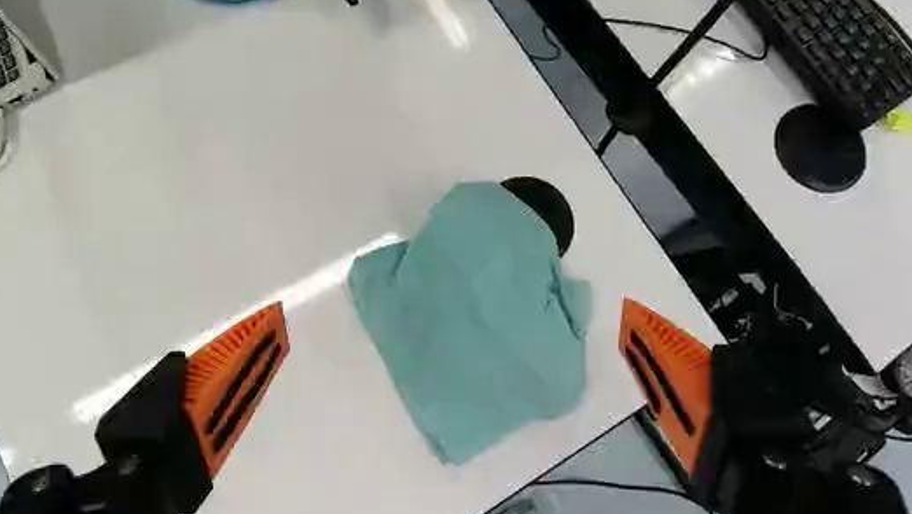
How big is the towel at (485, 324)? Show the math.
Real size ≈ 19.2 cm
Edge pixels: (430, 213), (533, 419)
Size in the image = √((533 - 430)² + (419 - 213)²) = 230 px
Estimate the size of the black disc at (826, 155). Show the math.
Real size ≈ 9.1 cm
Edge pixels: (777, 124), (858, 176)
Size in the image = √((858 - 777)² + (176 - 124)²) = 96 px
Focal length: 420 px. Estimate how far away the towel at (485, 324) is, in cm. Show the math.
Distance = focal length × real size / size in the image = 420 × 19.2 / 230 = 35.1 cm
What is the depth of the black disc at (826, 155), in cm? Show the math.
Distance = focal length × real size / size in the image = 420 × 9.1 / 96 = 39.8 cm
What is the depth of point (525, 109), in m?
0.416
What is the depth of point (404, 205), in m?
0.396
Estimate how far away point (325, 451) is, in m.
0.351
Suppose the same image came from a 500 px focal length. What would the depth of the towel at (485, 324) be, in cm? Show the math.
Distance = focal length × real size / size in the image = 500 × 19.2 / 230 = 41.7 cm
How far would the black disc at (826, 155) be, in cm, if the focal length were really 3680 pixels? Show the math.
Distance = focal length × real size / size in the image = 3680 × 9.1 / 96 = 348.8 cm
